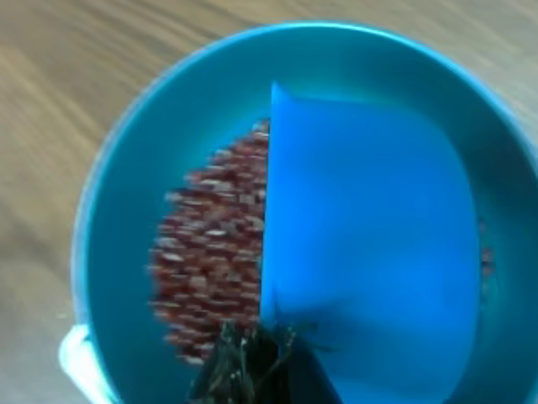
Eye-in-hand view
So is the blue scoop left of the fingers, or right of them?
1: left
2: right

2

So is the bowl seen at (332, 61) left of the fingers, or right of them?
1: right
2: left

1

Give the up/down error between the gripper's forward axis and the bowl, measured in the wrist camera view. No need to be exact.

up: 19 millimeters

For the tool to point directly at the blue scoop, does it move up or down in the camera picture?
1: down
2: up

2

